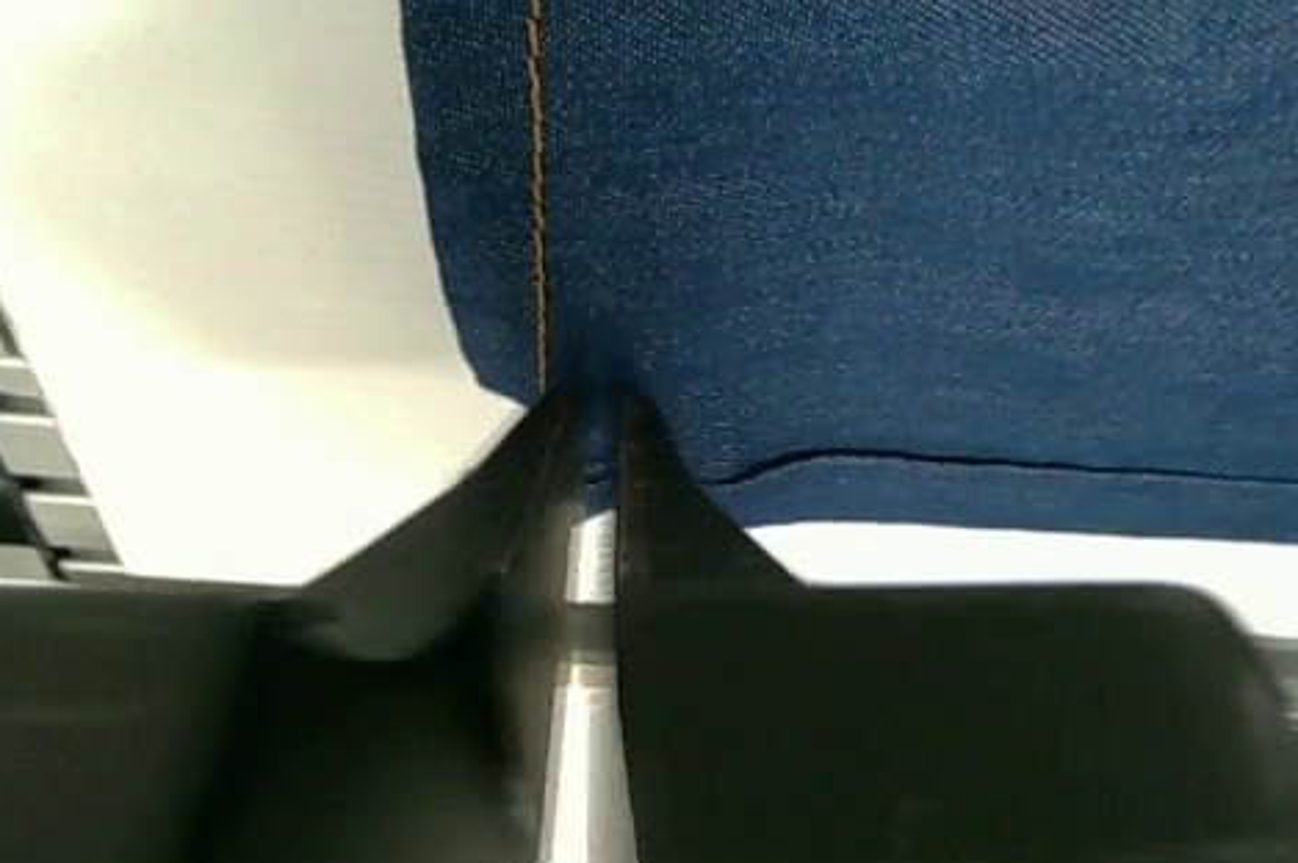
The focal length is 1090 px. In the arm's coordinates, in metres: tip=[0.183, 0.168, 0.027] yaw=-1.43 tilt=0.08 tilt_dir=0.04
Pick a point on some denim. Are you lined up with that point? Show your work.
Denim: at (1017, 37)
Going straight down, the gripper lands at: (598, 332)
Gap right in the image ≈ 0.049 m
Gap up in the image ≈ 0.051 m
Image right, in the arm's axes = (cos(yaw), sin(yaw)) = (cos(-1.43), sin(-1.43)) = (0.140, -0.990)
Image up, in the arm's axes = (-sin(yaw), cos(yaw)) = (0.990, 0.140)
Move = gap right * image right + gap up * image up = 0.049 * (0.140, -0.990) + 0.051 * (0.990, 0.140) = (0.057, -0.041) m
New position = tip + move = (0.183, 0.168) + (0.057, -0.041) = (0.240, 0.127) m
Length of the move = sqrt(0.057^2 + (-0.041)^2) = 0.070 m
Lined up (within 0.02 m)? 0.070 >= 0.02, so no
